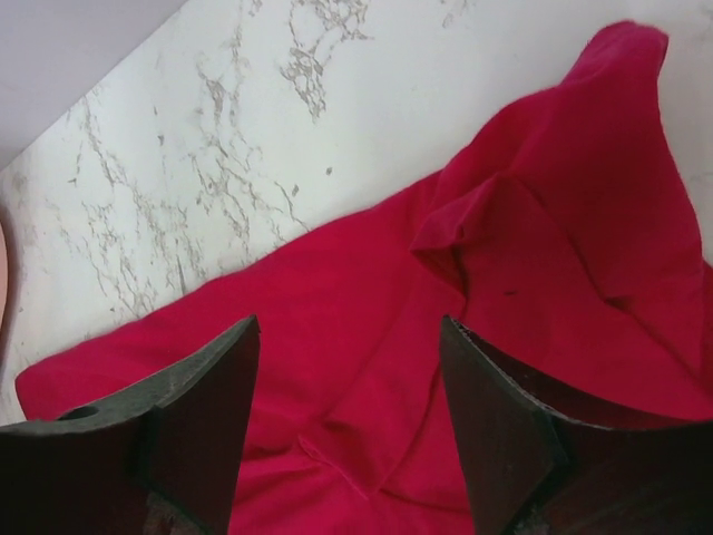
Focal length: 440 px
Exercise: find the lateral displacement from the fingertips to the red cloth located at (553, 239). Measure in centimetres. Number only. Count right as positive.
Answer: 7.5
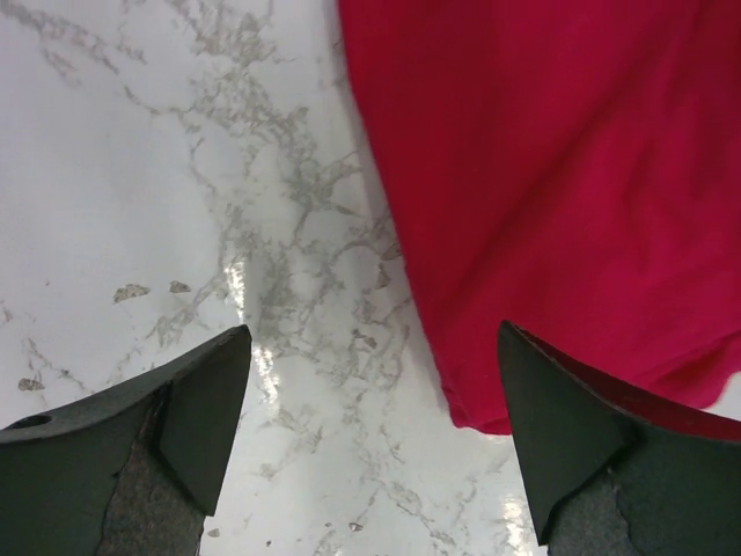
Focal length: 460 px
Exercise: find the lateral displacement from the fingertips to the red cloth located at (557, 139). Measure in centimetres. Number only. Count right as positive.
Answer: 7.6
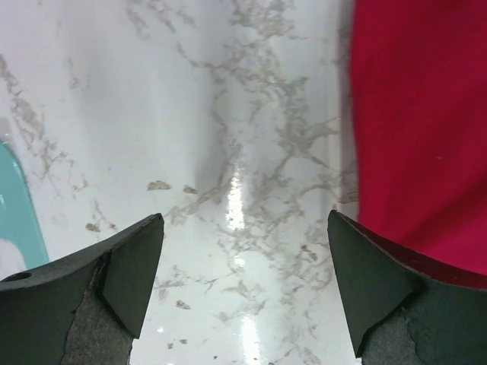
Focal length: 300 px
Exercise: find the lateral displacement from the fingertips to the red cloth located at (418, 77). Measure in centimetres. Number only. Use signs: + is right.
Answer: 9.0
